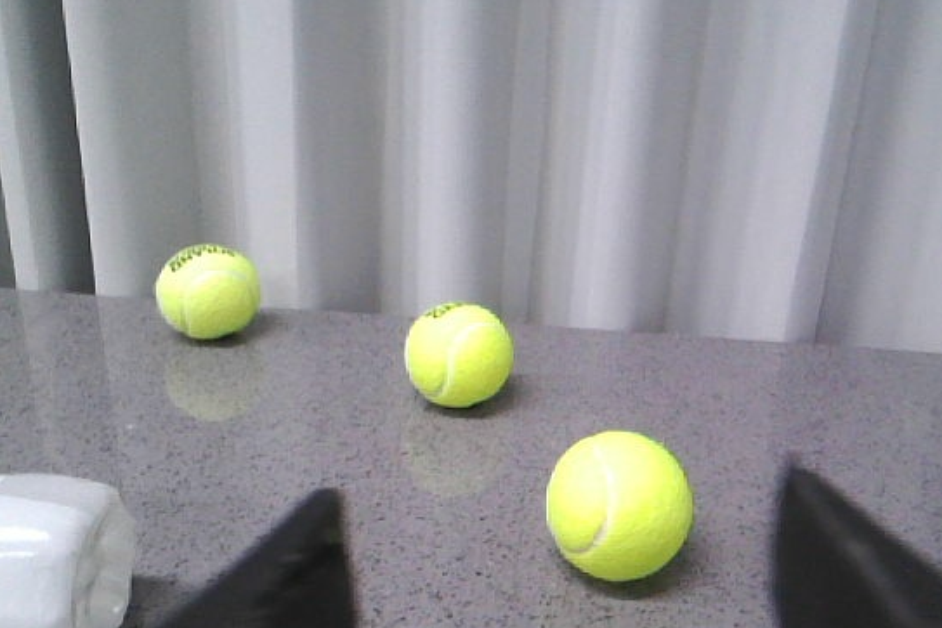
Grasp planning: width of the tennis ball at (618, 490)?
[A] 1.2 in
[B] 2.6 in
B
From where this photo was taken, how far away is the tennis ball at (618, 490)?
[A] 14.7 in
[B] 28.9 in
A
